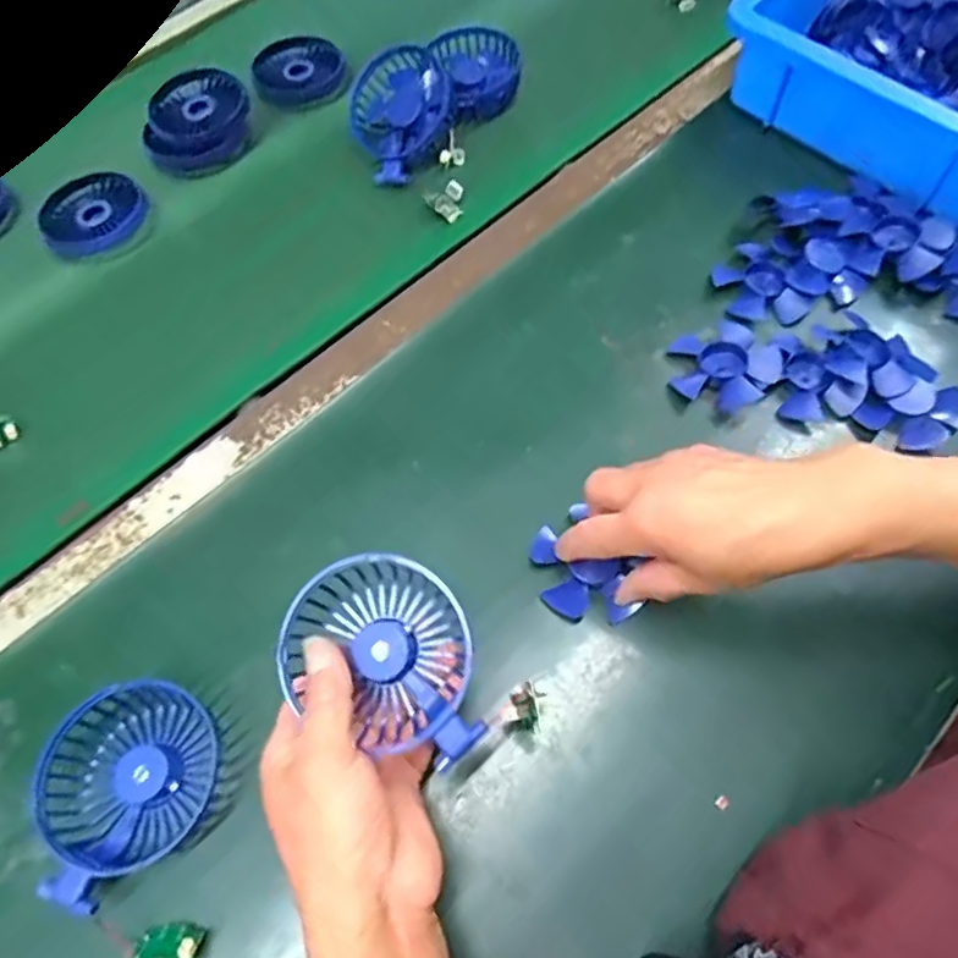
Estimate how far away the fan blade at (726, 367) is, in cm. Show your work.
Endpoints: (666, 354), (785, 354)
True size ≈ 8.1 cm
Size in pixels = 785 − 666 = 119 px
Focal length ≈ 690 px
Distance from the camera = focal length × true size / size in pixels = 690 × 8.1 / 119 = 47.0 cm
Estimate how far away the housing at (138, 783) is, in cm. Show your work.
Endpoints: (96, 692), (95, 912)
True size ≈ 11.4 cm
Size in pixels = √((96 − 95)² + (912 − 692)²) = 220 px
Distance from the camera = focal length × true size / size in pixels = 690 × 11.4 / 220 = 35.8 cm
